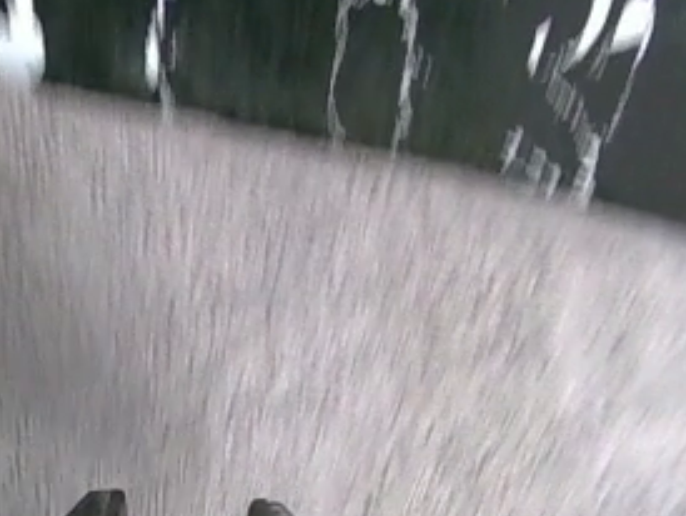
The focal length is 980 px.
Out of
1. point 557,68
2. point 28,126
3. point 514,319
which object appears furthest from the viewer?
point 557,68

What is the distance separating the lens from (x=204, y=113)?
176 millimetres

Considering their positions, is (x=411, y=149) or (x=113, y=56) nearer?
(x=113, y=56)

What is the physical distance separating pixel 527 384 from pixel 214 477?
64mm

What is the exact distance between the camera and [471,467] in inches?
7.50

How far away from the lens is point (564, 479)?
0.667 feet

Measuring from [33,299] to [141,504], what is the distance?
4.1 cm

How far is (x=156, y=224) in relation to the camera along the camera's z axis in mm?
152

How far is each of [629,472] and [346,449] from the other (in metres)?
0.070

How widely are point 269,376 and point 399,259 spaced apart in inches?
1.21

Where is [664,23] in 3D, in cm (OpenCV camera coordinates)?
(6.6, -4.8, 22.3)

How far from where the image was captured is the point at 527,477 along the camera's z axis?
19.8cm

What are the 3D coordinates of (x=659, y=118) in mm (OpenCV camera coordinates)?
(67, -29, 227)

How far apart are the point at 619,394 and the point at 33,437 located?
4.64 inches

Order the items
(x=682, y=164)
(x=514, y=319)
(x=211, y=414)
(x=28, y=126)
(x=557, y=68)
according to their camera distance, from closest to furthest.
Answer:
(x=28, y=126) < (x=211, y=414) < (x=514, y=319) < (x=557, y=68) < (x=682, y=164)

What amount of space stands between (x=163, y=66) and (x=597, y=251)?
8.8cm

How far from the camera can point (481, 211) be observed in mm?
182

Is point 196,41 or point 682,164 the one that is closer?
point 196,41

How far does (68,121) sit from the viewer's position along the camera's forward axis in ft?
0.467

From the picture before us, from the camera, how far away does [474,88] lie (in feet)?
0.666

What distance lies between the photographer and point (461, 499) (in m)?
0.191

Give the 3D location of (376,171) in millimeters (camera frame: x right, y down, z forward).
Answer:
(5, -14, 171)

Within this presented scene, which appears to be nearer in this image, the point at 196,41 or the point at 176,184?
the point at 176,184
